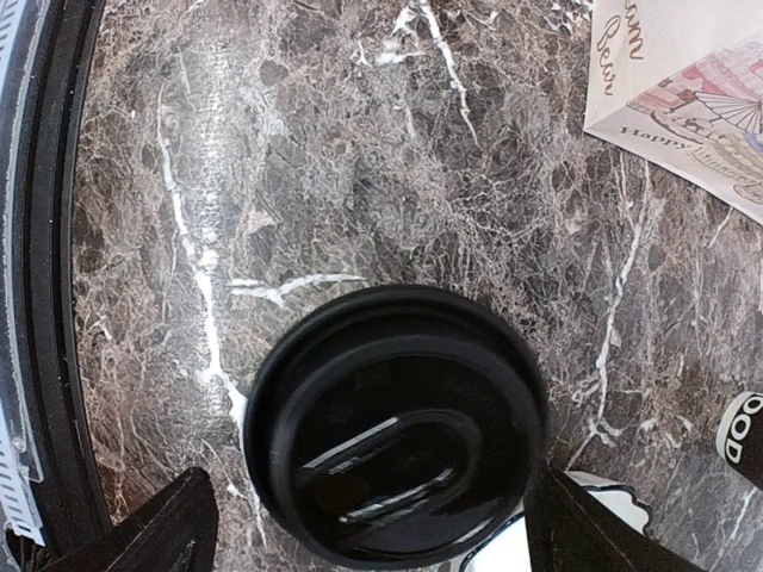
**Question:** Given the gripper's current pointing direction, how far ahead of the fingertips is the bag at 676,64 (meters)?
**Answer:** Approximately 0.087 meters.

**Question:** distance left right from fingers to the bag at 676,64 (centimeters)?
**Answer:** About 12.8 centimeters to the right, I think.

